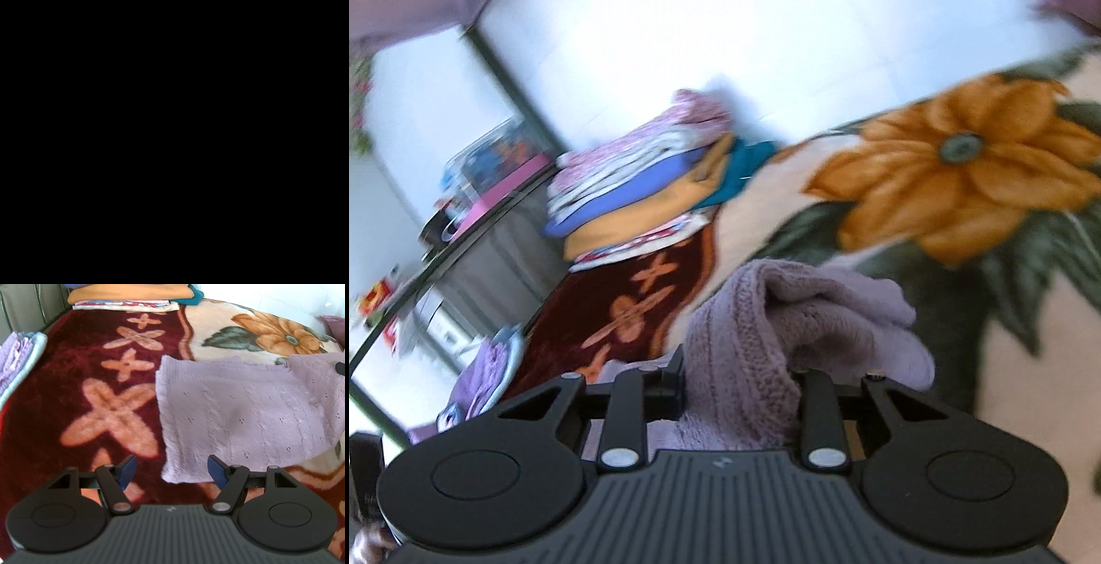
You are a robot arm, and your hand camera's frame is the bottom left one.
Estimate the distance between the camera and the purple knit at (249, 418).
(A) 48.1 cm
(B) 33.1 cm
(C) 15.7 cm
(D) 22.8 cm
(D) 22.8 cm

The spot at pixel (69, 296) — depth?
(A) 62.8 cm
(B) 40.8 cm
(B) 40.8 cm

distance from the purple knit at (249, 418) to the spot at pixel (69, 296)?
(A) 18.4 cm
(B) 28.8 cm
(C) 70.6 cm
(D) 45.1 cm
(C) 70.6 cm

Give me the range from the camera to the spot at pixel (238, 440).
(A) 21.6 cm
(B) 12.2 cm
(A) 21.6 cm

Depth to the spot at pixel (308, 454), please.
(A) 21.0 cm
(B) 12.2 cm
(A) 21.0 cm

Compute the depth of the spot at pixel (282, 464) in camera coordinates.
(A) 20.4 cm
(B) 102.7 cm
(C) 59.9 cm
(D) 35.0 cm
(A) 20.4 cm

